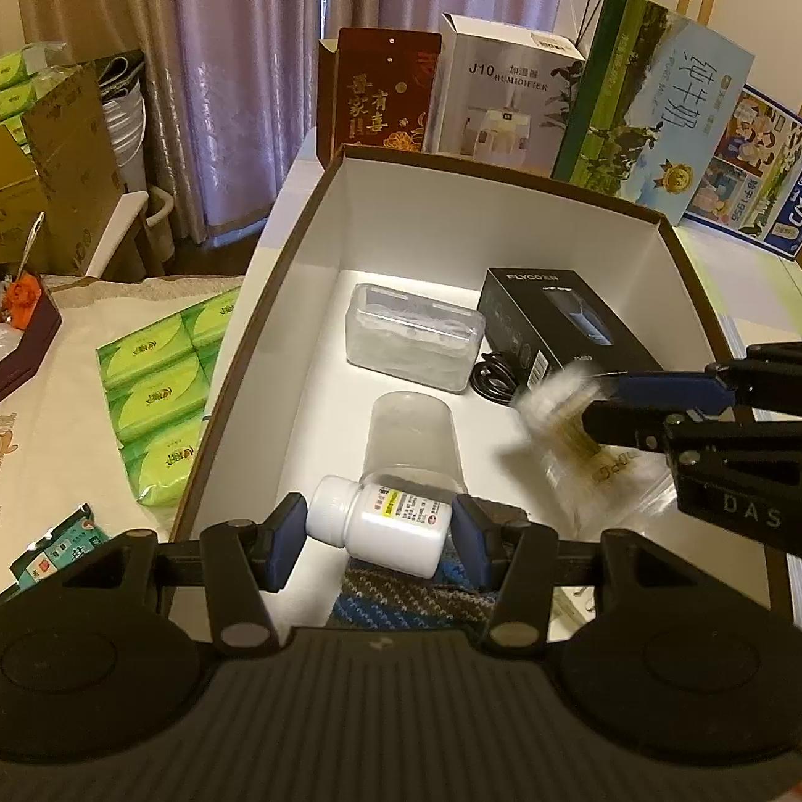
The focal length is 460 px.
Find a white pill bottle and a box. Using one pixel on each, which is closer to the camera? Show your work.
White pill bottle: pixel (397, 530), depth: about 13.9 cm
Box: pixel (507, 82), depth: about 35.9 cm
Compare the depths: 13.9 < 35.9
Closer: white pill bottle
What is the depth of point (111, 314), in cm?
67.6
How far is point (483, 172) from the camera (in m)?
0.281
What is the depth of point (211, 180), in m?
1.343
